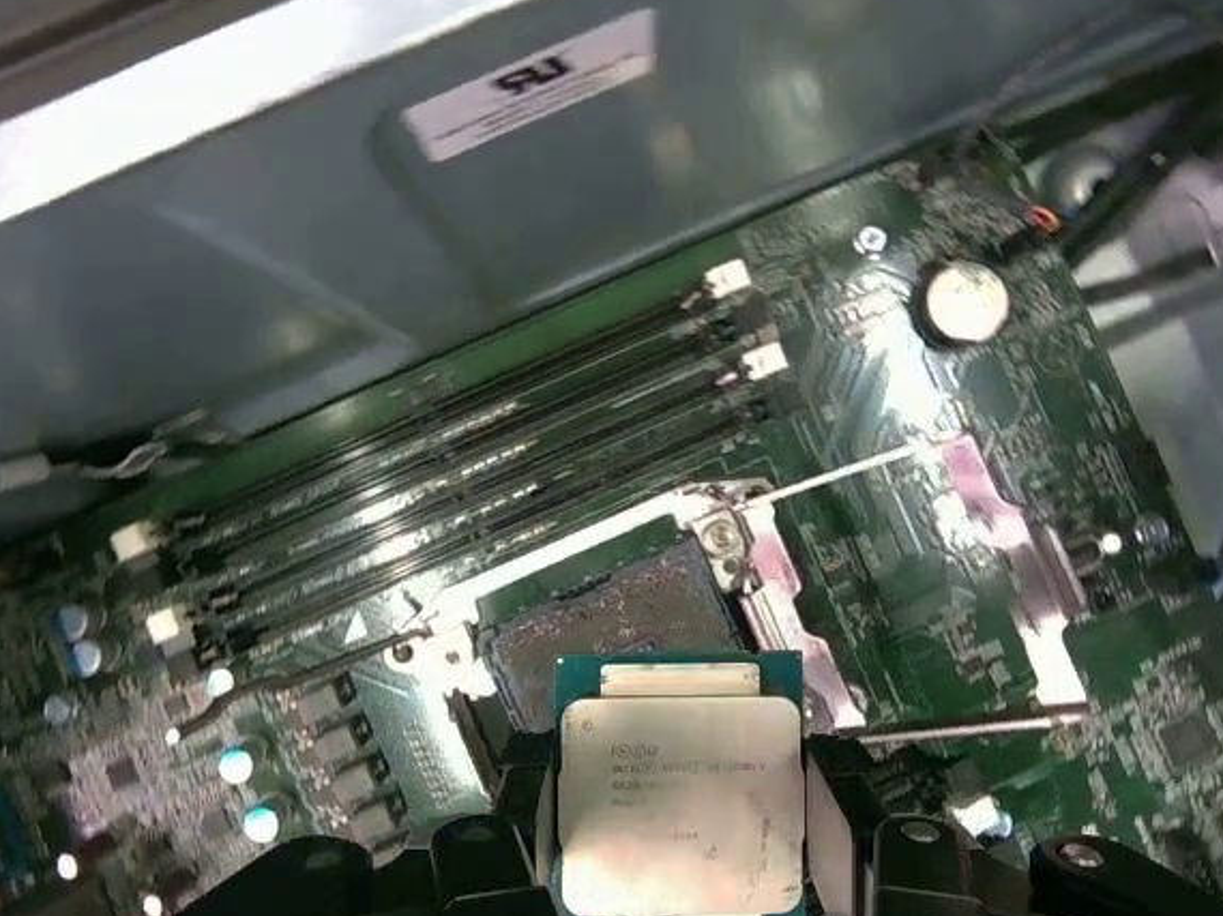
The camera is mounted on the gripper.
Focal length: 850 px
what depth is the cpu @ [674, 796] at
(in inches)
Approximately 5.9 inches.
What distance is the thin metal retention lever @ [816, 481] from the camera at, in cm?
Approximately 21.1 centimetres.
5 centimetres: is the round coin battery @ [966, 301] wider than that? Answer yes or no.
No.
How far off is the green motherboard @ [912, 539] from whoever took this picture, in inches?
Approximately 8.3 inches.
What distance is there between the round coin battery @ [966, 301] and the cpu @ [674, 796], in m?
Approximately 0.135 metres.
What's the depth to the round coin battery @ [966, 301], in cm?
Approximately 20.7 centimetres.
